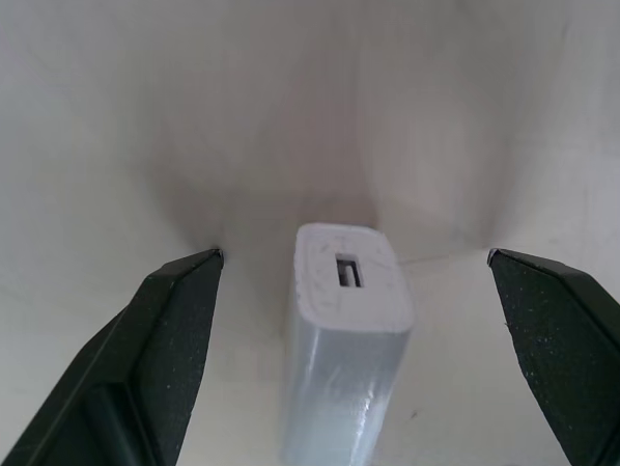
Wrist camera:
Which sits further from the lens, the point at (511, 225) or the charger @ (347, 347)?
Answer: The point at (511, 225).
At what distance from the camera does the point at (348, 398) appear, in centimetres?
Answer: 8.2 centimetres.
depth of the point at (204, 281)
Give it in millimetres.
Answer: 85 millimetres.
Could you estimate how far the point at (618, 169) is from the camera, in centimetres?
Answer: 9.6 centimetres.
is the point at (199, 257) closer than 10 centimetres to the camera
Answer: Yep.
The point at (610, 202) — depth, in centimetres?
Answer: 10.0 centimetres.
